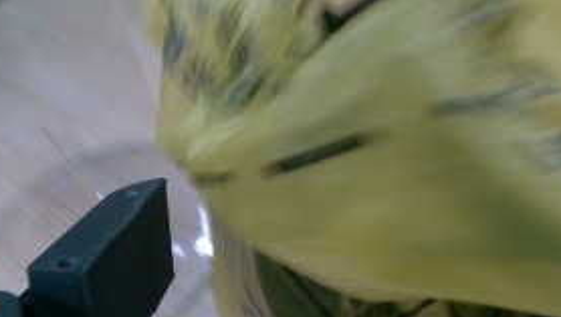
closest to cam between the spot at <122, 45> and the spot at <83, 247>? The spot at <83, 247>.
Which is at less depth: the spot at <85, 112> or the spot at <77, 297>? The spot at <77, 297>.
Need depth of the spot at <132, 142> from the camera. 293 mm.
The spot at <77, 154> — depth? 297 mm.
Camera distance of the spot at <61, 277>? 64 mm.
